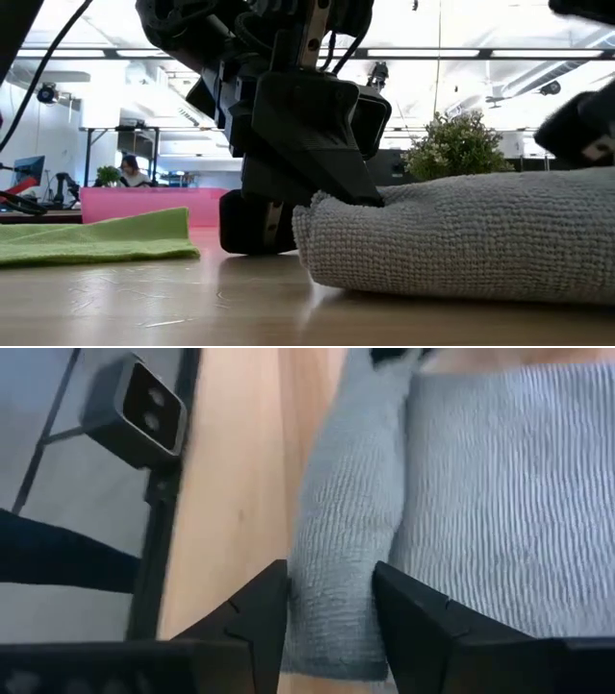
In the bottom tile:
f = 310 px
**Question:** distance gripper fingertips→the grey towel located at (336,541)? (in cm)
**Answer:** The gap is 1.7 cm.

